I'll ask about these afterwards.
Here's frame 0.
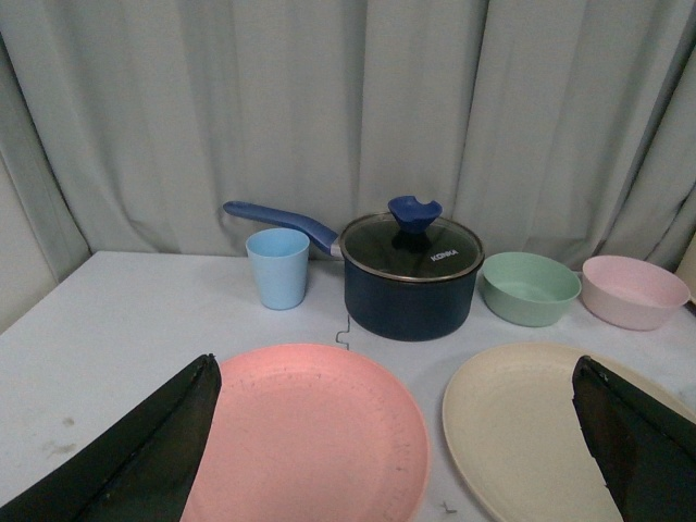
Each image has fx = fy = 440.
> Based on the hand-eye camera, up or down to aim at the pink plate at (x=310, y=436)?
down
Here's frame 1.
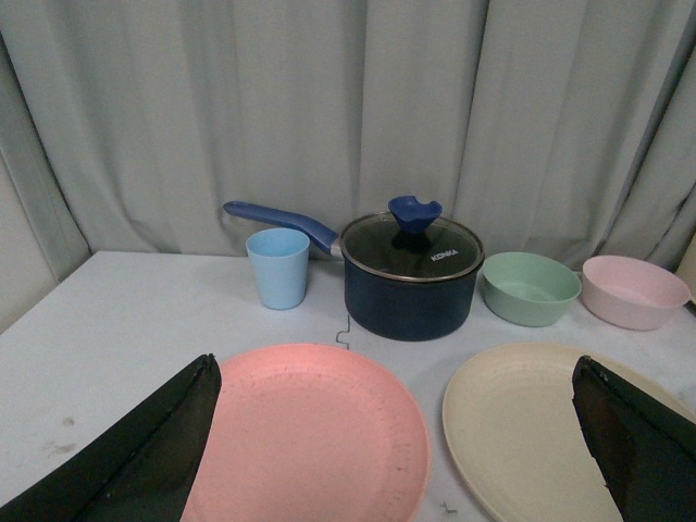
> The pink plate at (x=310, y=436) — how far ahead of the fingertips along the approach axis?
0.181 metres
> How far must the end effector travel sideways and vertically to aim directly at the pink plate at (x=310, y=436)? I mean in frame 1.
0.042 metres to the left and 0.254 metres down
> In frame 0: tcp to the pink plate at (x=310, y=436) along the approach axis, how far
0.181 metres
